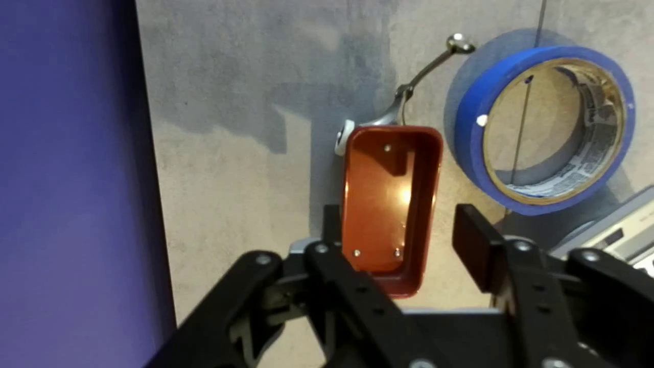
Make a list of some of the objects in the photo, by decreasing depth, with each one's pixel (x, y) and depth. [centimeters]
- brown plastic tray: [392, 173], 21.8 cm
- silver metal tool: [457, 43], 21.3 cm
- blue tape roll: [479, 99], 20.5 cm

